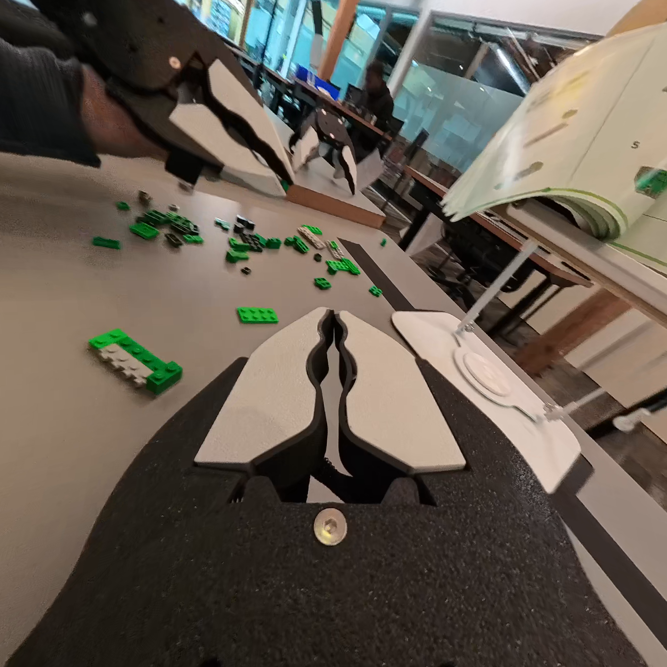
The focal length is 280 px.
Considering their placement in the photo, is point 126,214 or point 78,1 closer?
point 78,1

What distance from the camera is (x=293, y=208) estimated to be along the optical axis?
47.5cm

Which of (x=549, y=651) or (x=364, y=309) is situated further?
(x=364, y=309)

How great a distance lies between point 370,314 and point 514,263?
17.2cm

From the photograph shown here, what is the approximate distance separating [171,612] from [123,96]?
251 millimetres

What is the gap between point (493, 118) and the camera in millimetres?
3676

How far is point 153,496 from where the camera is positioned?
0.057m

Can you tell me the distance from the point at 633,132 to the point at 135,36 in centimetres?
33.3

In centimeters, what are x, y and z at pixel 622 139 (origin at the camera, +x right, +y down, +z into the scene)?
(20.2, -13.5, 19.6)

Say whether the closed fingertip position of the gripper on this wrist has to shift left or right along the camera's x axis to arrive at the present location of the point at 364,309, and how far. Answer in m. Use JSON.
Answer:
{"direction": "right", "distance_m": 0.037}

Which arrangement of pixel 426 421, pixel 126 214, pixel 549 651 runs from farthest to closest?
1. pixel 126 214
2. pixel 426 421
3. pixel 549 651

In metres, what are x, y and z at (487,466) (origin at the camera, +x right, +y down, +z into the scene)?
(0.035, 0.030, 0.063)

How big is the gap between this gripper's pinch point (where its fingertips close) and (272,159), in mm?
169

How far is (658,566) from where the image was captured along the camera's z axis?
0.783 ft

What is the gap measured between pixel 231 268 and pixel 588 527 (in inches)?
15.22

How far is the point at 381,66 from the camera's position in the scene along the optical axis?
3.115m

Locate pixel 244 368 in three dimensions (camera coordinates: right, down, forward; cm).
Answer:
(-2.9, 1.1, 9.0)

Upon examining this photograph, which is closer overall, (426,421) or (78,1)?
(426,421)

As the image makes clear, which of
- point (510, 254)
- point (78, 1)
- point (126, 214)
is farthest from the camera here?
point (510, 254)

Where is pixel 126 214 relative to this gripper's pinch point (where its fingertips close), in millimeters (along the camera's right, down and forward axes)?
(-190, -99, 113)

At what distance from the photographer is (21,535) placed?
9.9 cm

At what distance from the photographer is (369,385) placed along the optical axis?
8.5 centimetres

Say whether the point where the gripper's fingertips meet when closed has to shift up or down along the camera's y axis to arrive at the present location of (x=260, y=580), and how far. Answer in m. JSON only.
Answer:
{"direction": "down", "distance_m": 0.048}

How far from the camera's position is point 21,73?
17.9cm

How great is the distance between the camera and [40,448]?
11.8 centimetres

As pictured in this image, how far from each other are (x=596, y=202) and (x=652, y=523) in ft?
1.070

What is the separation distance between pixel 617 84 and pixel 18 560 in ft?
1.467
